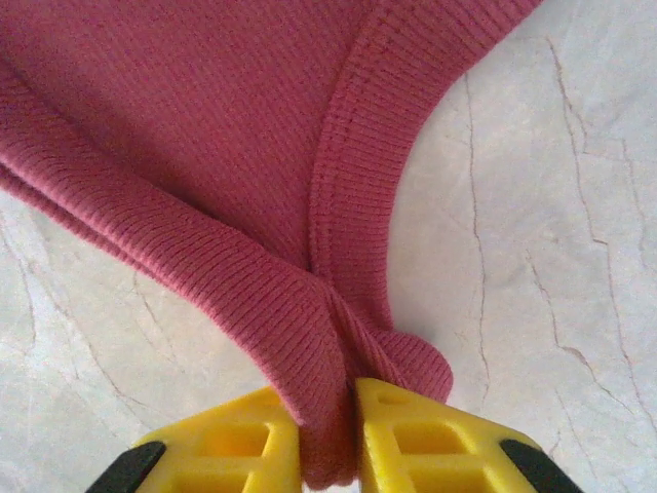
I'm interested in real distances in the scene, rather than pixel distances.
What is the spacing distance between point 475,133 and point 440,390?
68mm

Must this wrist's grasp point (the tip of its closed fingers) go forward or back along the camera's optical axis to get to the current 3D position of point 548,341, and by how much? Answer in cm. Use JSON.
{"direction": "forward", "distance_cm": 2.2}

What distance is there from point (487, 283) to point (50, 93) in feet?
0.36

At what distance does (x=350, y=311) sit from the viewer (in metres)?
0.09

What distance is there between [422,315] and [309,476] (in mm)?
50

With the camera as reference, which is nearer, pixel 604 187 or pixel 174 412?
pixel 604 187

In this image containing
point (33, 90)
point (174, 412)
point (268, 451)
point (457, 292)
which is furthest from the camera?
point (174, 412)

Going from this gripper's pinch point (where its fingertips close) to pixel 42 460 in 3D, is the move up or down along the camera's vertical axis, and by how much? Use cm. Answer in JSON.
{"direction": "down", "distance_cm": 4.5}

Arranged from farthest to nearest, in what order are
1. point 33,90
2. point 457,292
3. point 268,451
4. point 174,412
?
point 174,412, point 457,292, point 33,90, point 268,451

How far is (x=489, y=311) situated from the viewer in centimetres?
11.0

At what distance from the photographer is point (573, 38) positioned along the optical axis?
0.08m

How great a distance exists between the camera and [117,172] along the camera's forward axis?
0.272 feet

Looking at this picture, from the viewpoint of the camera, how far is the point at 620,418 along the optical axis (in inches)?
5.09

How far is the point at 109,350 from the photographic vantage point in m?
0.12

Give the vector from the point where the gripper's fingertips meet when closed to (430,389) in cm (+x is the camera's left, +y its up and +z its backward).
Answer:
(-2.7, -0.2, -1.3)

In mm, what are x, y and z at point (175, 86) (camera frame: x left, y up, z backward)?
(30, 32, -81)

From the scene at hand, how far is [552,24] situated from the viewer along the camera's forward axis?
76 mm

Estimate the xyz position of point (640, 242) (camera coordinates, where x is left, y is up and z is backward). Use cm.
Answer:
(-7.7, 0.1, -9.8)

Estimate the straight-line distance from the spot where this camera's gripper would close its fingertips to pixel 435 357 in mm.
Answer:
34

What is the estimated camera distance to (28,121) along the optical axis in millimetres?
78

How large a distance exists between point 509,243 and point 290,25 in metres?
0.07

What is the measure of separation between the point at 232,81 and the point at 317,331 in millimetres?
53

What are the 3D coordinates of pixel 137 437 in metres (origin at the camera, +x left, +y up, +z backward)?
(0.066, -0.067, -0.142)

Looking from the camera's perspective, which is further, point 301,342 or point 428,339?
point 428,339

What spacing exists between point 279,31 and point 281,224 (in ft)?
0.13

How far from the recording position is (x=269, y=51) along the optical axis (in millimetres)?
79
